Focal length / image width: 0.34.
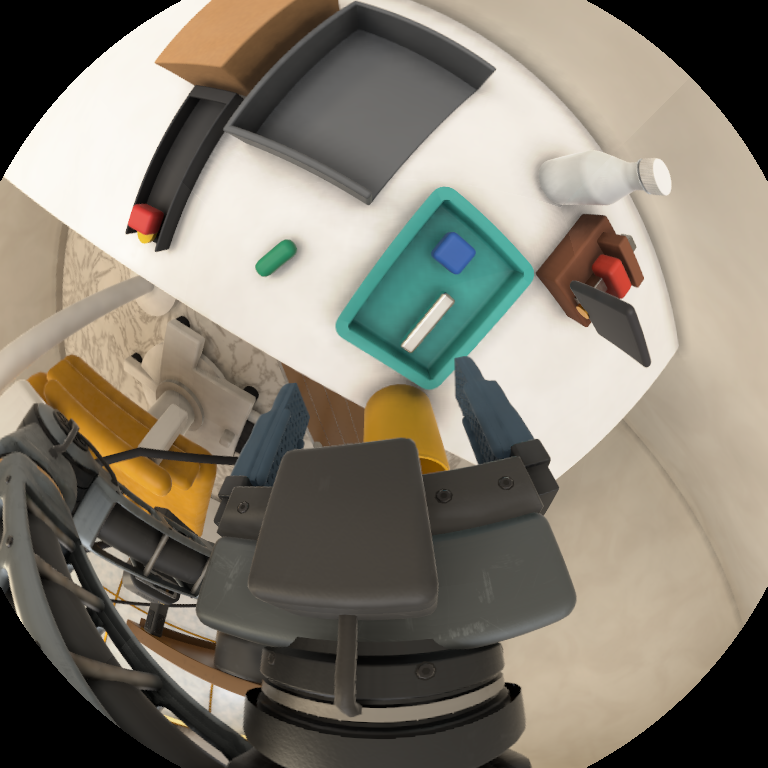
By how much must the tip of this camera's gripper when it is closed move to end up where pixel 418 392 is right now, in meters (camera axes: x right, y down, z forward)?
(0.049, 0.008, 0.181)

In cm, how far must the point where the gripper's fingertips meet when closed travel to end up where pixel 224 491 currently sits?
10.3

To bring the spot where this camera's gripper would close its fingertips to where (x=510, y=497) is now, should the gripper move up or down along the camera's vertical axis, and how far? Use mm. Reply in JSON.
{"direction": "down", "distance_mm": 27}

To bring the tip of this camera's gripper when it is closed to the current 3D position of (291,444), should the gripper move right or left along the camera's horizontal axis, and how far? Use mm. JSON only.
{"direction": "left", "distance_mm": 46}

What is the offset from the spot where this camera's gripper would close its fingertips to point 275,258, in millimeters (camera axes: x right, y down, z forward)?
(-109, -133, 76)

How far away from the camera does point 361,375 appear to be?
340mm

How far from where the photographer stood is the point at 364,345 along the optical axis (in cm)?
28.5

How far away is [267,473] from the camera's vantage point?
9.7 cm

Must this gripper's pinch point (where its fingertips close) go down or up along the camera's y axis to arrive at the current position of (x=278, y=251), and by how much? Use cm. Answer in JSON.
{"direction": "up", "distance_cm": 14.0}

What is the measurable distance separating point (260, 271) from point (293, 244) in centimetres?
4.6

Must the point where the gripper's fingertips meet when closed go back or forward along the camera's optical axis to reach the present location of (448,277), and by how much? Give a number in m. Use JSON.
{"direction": "forward", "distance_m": 0.112}

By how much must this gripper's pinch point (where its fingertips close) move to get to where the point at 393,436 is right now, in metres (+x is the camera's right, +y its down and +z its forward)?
(0.014, 0.050, 0.105)

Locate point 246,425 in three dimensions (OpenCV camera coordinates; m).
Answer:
(-0.861, 0.260, 1.470)

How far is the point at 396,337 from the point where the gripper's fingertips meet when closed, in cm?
16.3

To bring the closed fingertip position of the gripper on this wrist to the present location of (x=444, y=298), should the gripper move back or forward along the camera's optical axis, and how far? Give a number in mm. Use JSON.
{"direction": "forward", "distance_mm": 101}

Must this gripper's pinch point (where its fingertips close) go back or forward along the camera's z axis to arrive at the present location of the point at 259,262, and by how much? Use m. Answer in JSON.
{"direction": "forward", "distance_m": 0.078}

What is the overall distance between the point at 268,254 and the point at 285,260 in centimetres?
2.0

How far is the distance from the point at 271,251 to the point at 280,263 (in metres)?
0.017

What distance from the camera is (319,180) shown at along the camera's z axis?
0.688 ft

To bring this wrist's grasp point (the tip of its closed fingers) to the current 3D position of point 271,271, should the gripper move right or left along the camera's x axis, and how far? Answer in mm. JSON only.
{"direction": "left", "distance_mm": 116}
